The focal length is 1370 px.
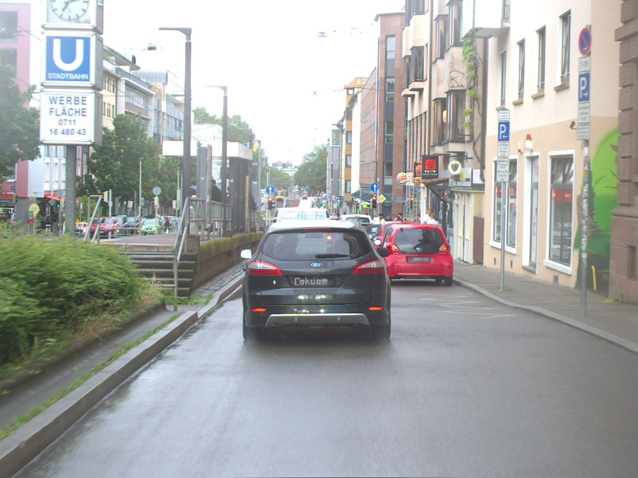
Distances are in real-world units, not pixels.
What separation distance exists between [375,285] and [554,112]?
18.0 metres

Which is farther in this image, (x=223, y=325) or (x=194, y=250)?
(x=194, y=250)

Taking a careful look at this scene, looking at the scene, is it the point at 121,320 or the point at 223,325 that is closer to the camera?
the point at 121,320

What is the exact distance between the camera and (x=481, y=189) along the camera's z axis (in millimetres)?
45551

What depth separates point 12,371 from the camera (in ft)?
35.6

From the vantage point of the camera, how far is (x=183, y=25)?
25.5 metres

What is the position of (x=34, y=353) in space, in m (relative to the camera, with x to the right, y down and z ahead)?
(-2.58, 1.03, 12.40)

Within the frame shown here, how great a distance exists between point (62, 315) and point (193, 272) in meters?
11.3

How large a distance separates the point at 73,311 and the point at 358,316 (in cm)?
339

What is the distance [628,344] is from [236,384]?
17.6 ft

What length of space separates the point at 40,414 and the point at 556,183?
2360cm

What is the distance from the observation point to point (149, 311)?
57.4 ft

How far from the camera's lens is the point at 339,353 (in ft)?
50.4

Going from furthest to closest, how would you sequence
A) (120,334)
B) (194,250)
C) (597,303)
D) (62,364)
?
(194,250)
(597,303)
(120,334)
(62,364)

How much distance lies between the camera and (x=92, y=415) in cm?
1036

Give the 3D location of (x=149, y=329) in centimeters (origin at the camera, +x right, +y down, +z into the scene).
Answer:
(-207, 110, 1669)

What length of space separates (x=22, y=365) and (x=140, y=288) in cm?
567

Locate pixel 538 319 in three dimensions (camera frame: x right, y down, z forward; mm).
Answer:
(3215, 1173, 19953)

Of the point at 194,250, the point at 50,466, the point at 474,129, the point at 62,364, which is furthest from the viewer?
the point at 474,129

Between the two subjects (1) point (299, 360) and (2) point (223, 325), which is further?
(2) point (223, 325)

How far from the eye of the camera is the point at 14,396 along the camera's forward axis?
944 cm

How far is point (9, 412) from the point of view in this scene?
32.0 feet

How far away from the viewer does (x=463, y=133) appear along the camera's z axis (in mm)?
48125
